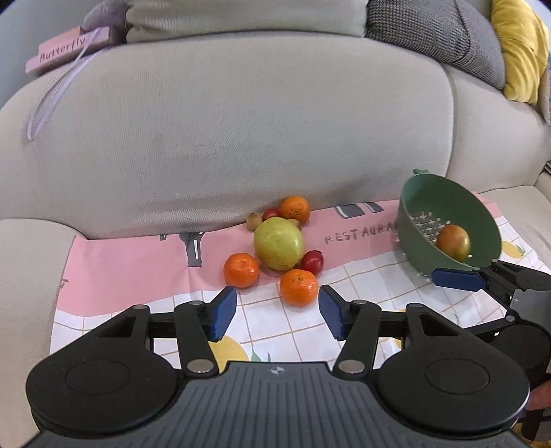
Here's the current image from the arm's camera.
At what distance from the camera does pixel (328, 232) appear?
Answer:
38.7 cm
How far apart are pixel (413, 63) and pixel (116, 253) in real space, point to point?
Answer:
60.7 cm
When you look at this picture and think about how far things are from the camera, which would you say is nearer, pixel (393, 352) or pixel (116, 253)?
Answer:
pixel (393, 352)
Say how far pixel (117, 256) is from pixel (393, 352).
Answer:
39.7 cm
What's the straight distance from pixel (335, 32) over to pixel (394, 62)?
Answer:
11.6 cm
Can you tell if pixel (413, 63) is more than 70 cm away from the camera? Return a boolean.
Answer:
false
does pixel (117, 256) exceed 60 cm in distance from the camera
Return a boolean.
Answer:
false
